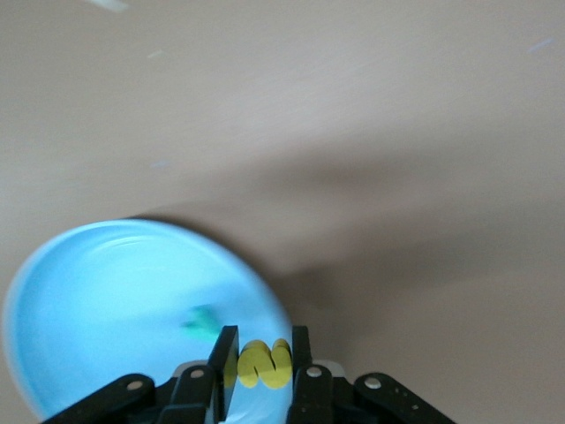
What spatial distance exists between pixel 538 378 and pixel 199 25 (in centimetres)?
31.1

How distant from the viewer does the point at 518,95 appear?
7.45 inches

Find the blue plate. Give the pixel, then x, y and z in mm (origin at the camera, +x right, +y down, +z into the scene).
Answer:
(98, 299), at (-131, 59, 237)

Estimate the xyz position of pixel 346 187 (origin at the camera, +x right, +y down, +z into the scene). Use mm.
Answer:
(38, -17, 210)

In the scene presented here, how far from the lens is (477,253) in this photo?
21.2 centimetres

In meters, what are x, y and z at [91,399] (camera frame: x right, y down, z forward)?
(-0.058, 0.055, 0.102)

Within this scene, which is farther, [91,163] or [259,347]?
[91,163]

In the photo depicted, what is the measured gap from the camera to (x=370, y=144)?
0.203 m

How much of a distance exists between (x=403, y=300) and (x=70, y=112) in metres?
0.246

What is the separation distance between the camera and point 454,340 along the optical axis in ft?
0.743

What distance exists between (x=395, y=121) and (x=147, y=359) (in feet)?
0.760

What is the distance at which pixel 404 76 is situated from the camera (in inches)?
7.58

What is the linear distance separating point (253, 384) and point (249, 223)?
100 millimetres

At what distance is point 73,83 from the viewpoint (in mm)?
212

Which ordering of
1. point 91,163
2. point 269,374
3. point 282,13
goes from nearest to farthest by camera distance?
point 269,374, point 282,13, point 91,163

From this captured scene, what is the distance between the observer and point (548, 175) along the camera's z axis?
0.197m

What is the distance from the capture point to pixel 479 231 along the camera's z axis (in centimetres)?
20.8

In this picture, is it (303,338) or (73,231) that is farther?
(73,231)
